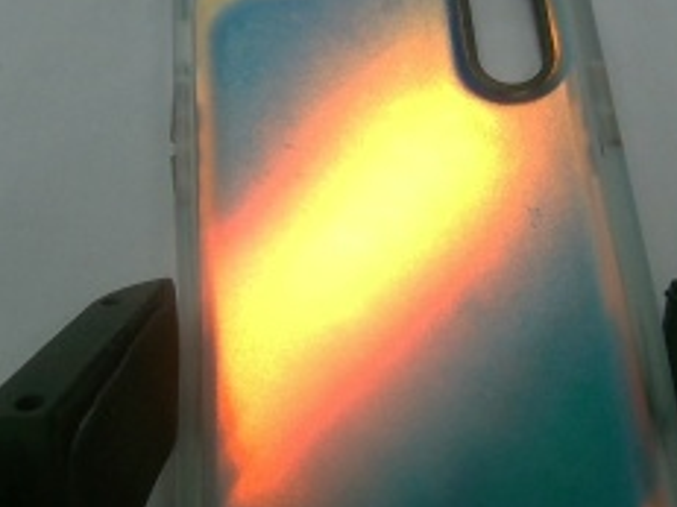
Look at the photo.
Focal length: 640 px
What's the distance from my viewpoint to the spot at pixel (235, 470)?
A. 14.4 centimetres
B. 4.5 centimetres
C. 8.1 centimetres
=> C. 8.1 centimetres
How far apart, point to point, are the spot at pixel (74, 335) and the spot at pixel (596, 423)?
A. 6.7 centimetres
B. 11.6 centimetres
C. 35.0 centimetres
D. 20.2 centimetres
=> A. 6.7 centimetres
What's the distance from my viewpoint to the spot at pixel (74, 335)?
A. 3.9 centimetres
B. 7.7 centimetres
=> B. 7.7 centimetres
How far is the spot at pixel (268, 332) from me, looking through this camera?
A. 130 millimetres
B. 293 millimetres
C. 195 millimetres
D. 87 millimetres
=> D. 87 millimetres
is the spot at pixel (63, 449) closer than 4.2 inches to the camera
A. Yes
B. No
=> A. Yes
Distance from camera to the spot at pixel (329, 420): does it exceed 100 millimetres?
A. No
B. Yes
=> A. No
